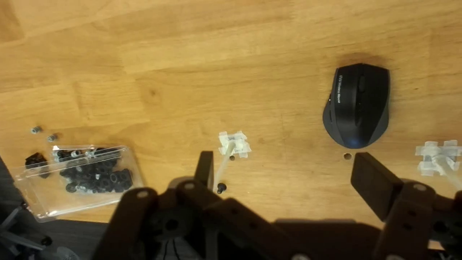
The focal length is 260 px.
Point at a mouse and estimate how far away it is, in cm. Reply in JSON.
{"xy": [355, 108], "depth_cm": 28.5}
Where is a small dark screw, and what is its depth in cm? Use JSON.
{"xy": [222, 187], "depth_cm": 43.0}
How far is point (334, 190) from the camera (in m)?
0.38
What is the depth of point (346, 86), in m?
0.29
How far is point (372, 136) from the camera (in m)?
0.30
